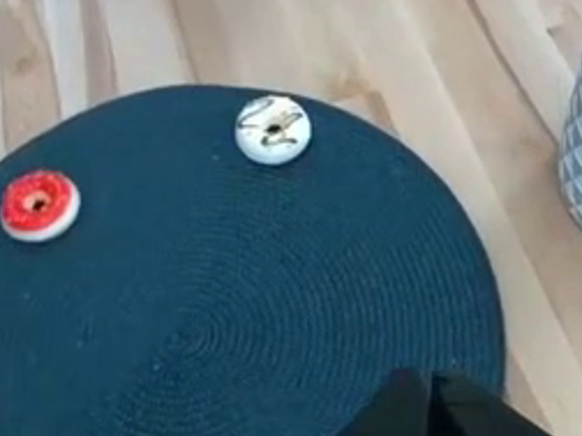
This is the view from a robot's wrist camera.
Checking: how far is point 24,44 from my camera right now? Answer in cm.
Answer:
about 60.5 cm
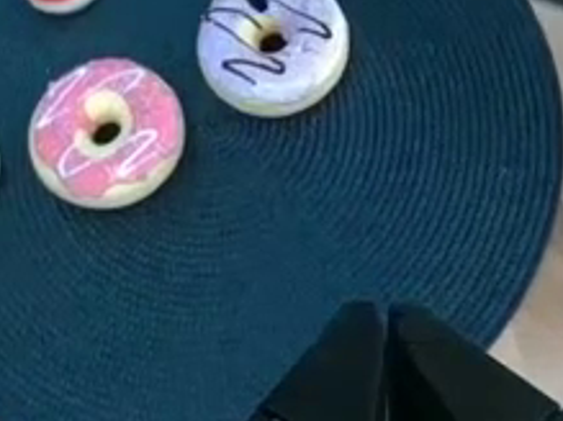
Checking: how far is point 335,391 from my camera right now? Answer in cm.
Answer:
about 7.8 cm
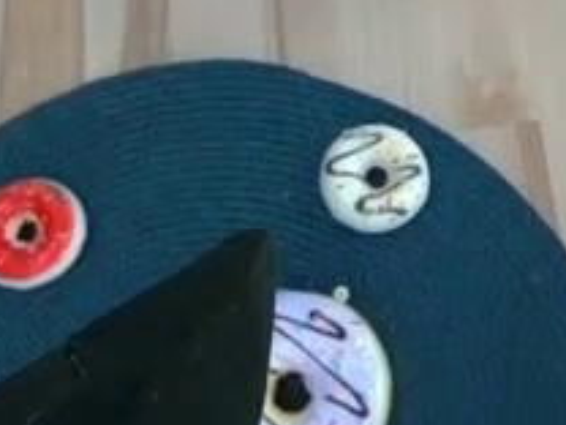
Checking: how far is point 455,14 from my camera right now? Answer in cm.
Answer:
about 43.2 cm
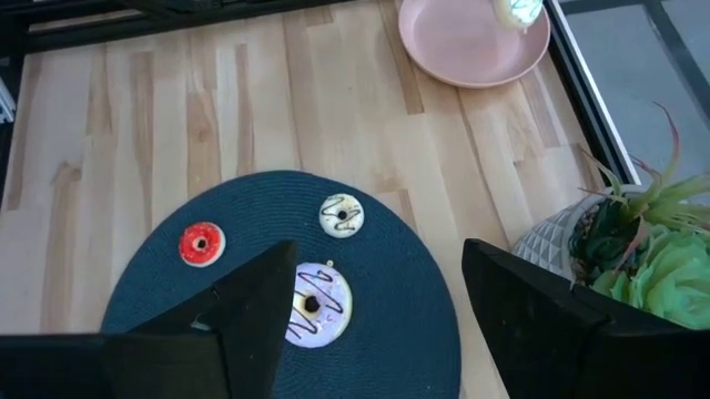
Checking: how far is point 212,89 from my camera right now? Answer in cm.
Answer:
about 48.1 cm
